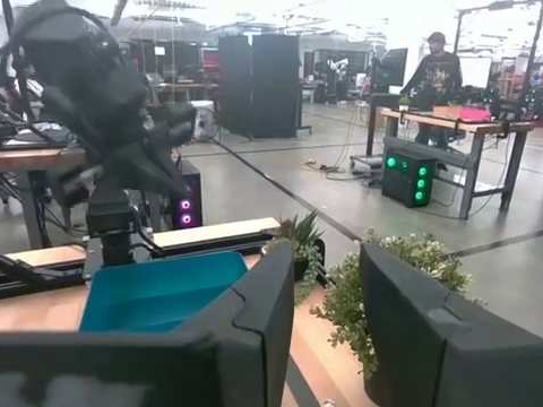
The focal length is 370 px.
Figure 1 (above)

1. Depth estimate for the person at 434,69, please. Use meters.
3.97 metres
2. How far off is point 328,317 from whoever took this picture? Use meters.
0.45 metres
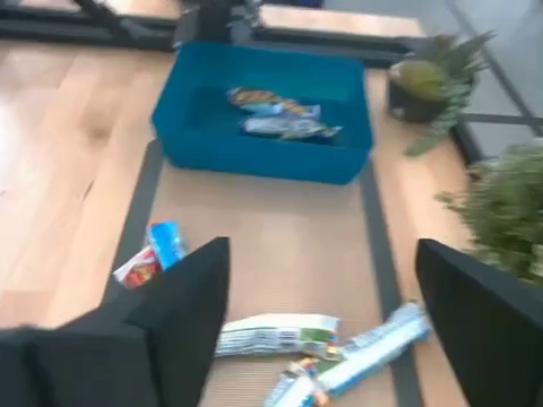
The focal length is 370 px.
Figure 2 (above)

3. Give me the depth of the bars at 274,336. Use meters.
0.31 metres
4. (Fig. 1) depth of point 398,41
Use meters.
4.92 metres
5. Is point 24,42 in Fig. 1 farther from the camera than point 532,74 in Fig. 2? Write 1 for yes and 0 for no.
0
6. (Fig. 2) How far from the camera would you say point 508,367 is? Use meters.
0.07 metres
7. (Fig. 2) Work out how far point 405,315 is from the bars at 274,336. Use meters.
0.12 metres
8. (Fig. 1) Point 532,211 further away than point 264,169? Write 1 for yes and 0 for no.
0
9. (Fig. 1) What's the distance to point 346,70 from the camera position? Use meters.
5.41 metres
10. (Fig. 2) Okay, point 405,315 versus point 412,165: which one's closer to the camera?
point 405,315
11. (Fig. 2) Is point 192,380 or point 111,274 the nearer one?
point 192,380
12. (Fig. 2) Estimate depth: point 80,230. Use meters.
0.40 metres
